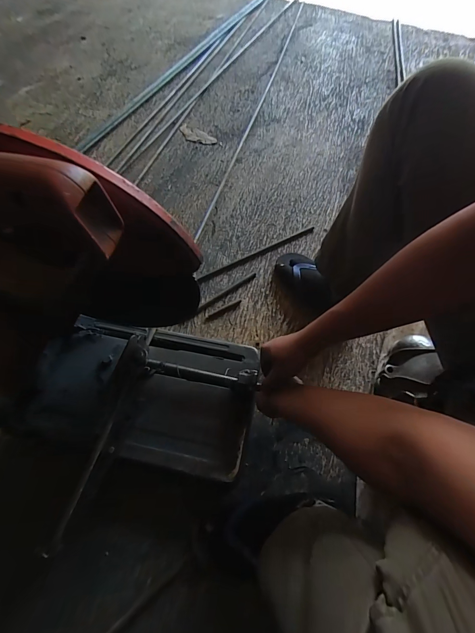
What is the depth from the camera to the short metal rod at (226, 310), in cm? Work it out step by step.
Edge pixels: (206, 318), (241, 300)
True span across the line of sight ≈ 9.6 cm
Span in the image = √((241 - 206)² + (318 - 300)²) = 39 px
Focal length ≈ 300 px
Distance from the camera = focal length · true span / span in the image = 300 · 9.6 / 39 = 73.8 cm
